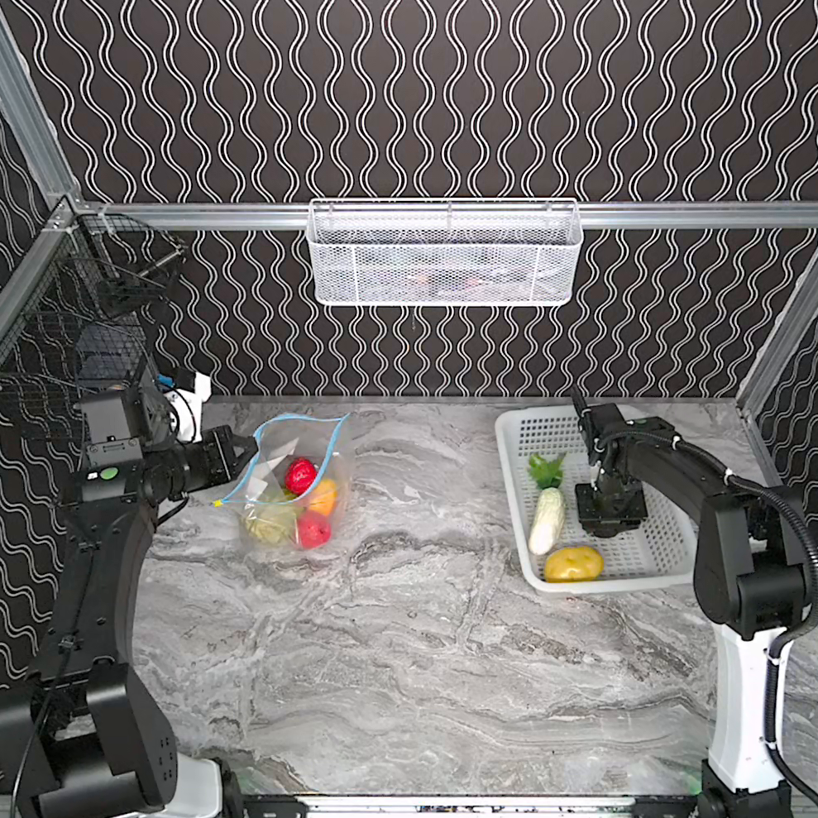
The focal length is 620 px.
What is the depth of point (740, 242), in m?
1.012
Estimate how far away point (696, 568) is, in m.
0.632
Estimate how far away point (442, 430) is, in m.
1.189
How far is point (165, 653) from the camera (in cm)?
90.6
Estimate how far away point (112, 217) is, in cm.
93.3
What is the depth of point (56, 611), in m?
0.471
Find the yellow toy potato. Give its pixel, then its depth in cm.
(566, 565), 93.5 cm
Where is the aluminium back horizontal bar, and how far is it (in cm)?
(91, 217), 92.6 cm
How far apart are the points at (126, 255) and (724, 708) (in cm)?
107.6
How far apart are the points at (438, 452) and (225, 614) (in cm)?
46.5
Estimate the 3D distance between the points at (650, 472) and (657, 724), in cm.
37.2
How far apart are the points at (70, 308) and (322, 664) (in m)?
0.680
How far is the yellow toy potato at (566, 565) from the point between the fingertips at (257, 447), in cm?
48.5
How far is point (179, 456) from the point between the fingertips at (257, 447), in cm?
13.3
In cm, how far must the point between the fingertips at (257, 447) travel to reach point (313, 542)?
21.0
